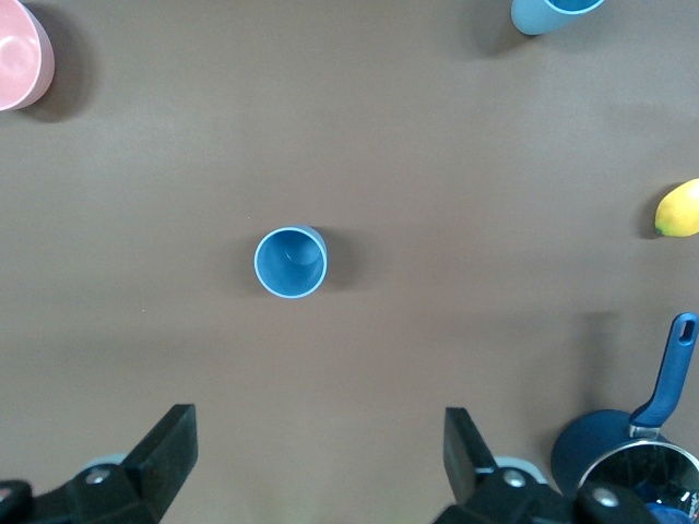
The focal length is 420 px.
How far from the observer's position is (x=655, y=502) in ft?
1.74

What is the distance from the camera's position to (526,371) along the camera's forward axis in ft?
1.95

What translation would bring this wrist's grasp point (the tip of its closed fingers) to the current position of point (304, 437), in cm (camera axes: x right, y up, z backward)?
(-6.0, -19.7, -46.0)

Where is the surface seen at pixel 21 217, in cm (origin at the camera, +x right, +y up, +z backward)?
(-44.3, 6.1, -56.0)

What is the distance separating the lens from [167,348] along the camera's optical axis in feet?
1.96

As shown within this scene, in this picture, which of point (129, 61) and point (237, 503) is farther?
point (237, 503)

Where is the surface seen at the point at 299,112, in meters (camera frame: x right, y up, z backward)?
(-0.065, 0.187, -0.524)

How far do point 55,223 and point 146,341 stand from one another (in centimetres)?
19.9

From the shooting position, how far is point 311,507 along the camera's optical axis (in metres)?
0.65

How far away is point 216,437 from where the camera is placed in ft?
2.06

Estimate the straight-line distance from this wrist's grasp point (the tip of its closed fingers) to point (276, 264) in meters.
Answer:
0.37

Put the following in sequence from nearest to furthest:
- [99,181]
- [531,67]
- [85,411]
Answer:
[531,67], [99,181], [85,411]

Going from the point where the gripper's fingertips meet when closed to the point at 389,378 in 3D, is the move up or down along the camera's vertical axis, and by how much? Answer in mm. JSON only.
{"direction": "down", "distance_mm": 103}

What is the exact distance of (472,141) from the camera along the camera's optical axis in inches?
20.77

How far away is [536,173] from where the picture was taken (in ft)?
1.75

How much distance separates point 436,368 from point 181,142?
0.46 metres

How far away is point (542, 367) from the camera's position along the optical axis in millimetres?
592

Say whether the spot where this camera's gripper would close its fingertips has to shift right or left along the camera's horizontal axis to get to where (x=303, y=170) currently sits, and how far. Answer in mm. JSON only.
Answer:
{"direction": "left", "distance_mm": 52}

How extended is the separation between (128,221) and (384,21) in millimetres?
413

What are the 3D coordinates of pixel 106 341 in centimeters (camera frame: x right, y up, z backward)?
(-34.9, -11.0, -59.6)

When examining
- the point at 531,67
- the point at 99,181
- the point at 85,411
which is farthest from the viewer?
the point at 85,411

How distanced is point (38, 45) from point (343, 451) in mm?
641

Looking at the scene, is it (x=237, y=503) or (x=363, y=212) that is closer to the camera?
(x=363, y=212)

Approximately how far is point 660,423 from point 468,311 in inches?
10.49

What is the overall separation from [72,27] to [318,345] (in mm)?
502

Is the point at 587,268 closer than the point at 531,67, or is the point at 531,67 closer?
the point at 531,67

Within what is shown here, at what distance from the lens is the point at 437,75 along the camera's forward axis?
512 millimetres
